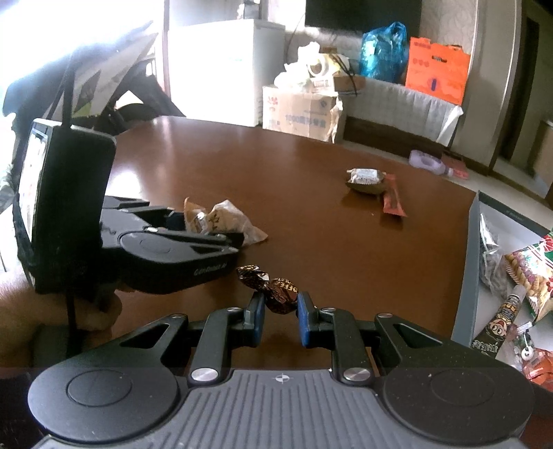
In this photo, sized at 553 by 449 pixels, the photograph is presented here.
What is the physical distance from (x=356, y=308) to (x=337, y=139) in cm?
156.2

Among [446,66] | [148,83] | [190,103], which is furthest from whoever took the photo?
[190,103]

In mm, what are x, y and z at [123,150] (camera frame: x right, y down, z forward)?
(-368, -193, 492)

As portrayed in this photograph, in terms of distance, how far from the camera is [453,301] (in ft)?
0.694

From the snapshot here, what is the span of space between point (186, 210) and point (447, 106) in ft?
6.025

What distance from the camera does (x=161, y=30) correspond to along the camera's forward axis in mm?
1578

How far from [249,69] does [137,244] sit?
192.6 cm

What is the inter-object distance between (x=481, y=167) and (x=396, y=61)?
1.207m

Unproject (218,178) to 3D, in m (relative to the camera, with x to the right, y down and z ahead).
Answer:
(-0.096, -0.084, 0.379)

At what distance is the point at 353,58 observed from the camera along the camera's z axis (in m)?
1.770

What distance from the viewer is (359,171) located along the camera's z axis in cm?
35.6

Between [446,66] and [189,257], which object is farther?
[446,66]

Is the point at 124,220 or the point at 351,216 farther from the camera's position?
the point at 351,216

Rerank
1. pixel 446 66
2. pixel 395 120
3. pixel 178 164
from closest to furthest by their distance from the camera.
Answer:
1. pixel 178 164
2. pixel 446 66
3. pixel 395 120

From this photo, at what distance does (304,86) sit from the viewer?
144.0 centimetres

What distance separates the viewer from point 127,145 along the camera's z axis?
515mm

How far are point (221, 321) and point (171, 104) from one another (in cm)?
146.6

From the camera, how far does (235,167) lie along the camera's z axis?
40.8cm

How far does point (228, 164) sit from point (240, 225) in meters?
0.198

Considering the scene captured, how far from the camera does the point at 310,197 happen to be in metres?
0.342

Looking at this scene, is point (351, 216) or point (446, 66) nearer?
point (351, 216)

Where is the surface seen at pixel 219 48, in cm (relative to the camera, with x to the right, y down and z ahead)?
(-48.1, -142.3, 156.7)

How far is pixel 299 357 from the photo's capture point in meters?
0.176
